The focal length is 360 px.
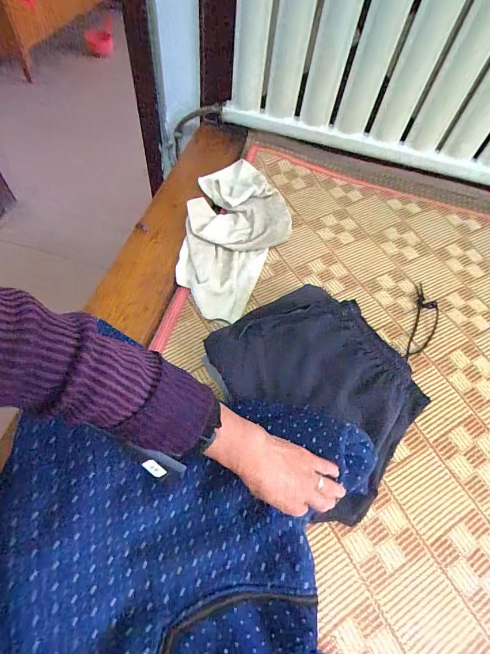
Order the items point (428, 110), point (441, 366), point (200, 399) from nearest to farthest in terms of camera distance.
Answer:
point (200, 399)
point (441, 366)
point (428, 110)

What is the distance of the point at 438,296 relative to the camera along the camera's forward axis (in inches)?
28.94

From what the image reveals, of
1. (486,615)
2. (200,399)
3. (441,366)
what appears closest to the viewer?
(200,399)

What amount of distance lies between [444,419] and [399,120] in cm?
62.7

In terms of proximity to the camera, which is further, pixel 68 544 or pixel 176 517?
pixel 176 517

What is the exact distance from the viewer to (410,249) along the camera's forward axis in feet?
2.624

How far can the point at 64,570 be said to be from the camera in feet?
1.371

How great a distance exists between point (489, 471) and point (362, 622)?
29.7 centimetres

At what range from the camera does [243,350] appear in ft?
1.811

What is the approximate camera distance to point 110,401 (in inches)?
10.81

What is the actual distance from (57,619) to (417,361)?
621 mm

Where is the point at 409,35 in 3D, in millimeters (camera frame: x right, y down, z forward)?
(302, -536, 665)

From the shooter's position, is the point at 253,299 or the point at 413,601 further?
the point at 253,299

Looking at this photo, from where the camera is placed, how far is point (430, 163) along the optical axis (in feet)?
2.778

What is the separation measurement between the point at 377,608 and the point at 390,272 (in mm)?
575

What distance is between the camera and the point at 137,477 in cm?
49.5

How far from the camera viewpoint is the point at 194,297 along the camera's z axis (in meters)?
0.666

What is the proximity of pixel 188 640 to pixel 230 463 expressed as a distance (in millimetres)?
230

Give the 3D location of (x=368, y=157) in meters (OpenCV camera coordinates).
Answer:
(0.295, -0.407, 0.868)

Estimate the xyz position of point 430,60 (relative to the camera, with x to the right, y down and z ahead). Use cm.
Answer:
(35.2, -50.5, 68.6)

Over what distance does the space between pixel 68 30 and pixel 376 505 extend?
2.042 m

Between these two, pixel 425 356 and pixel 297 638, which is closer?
pixel 297 638

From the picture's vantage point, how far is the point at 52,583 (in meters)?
0.406
